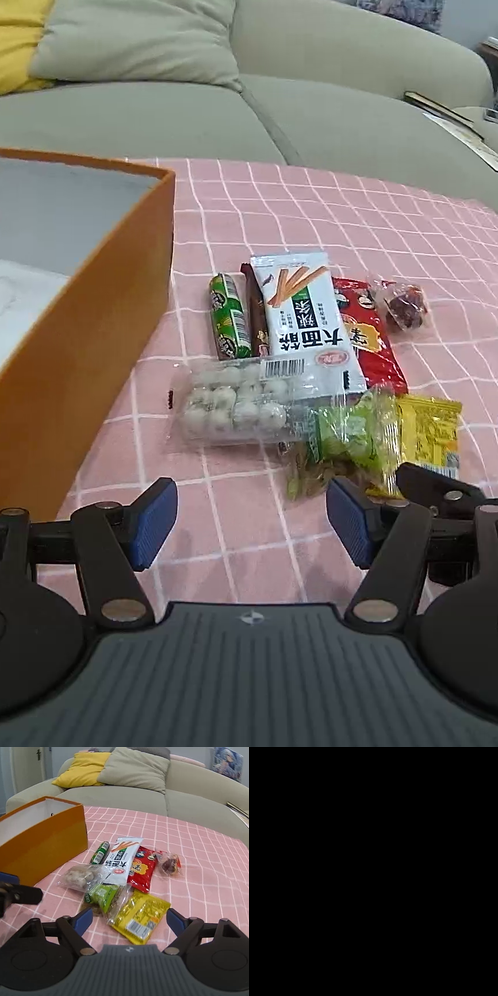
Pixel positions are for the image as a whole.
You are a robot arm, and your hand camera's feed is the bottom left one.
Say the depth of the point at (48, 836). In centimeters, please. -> ~23.6 centimeters
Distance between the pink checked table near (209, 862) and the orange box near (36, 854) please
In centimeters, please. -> ~39.5 centimeters
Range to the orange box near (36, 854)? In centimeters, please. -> ~23.2 centimeters
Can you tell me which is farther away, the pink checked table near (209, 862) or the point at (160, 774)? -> The point at (160, 774)
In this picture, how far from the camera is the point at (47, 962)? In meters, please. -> ~0.044 meters
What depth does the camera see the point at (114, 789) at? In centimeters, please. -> ~73.5 centimeters
